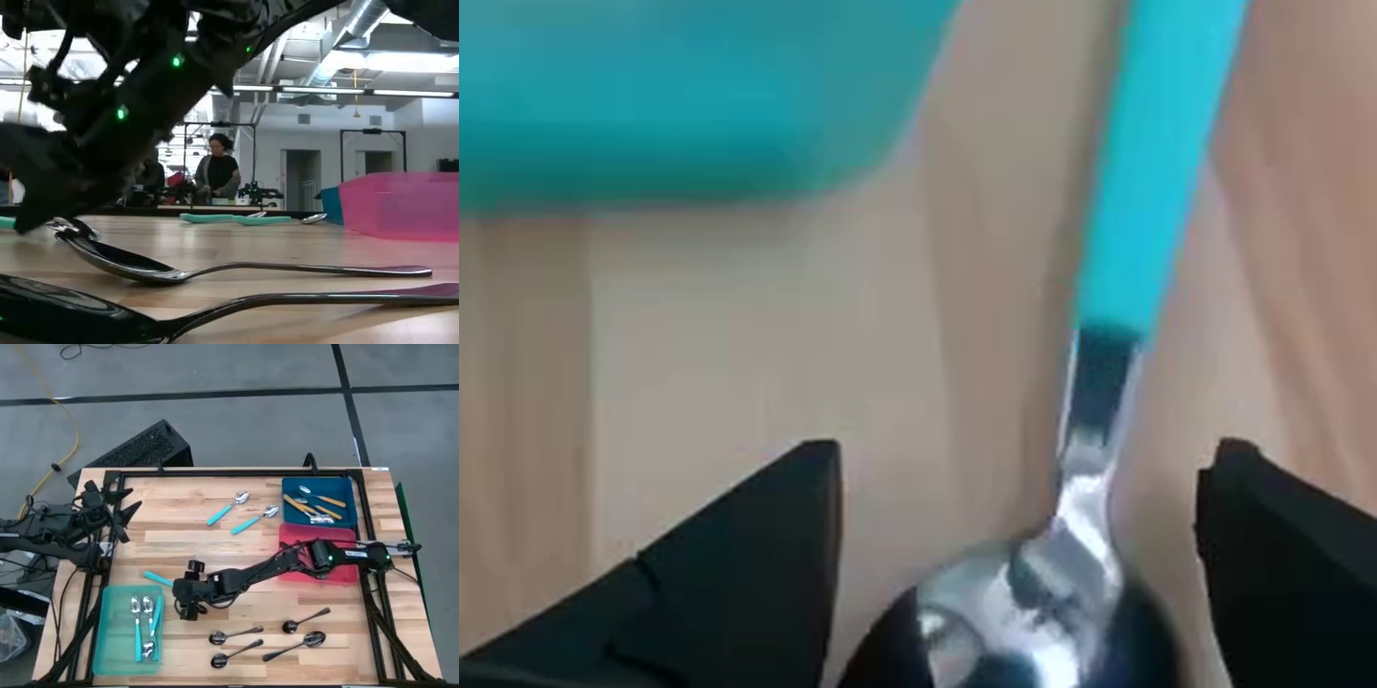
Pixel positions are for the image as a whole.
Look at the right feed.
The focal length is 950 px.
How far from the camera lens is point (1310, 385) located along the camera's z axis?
0.426ft

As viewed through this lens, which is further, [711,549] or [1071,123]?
[1071,123]

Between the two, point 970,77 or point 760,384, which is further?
point 970,77

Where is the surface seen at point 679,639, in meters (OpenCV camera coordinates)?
(-0.016, 0.019, 0.062)

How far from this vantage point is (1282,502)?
0.088 m

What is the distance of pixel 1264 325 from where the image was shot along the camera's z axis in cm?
13.3

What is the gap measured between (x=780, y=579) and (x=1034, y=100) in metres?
0.092

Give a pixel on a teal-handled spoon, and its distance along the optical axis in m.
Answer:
[1107, 423], 0.118 m

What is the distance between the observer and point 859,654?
10.5 cm

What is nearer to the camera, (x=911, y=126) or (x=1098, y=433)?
(x=1098, y=433)

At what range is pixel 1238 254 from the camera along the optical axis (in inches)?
5.38

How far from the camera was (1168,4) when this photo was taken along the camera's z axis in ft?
0.457

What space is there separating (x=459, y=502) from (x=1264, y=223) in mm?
116

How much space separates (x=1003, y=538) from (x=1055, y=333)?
3.0cm

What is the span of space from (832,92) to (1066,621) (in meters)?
0.075

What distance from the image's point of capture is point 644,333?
0.415ft

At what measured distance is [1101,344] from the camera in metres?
0.122

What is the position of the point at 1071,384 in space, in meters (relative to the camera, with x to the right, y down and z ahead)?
(0.020, 0.005, 0.121)
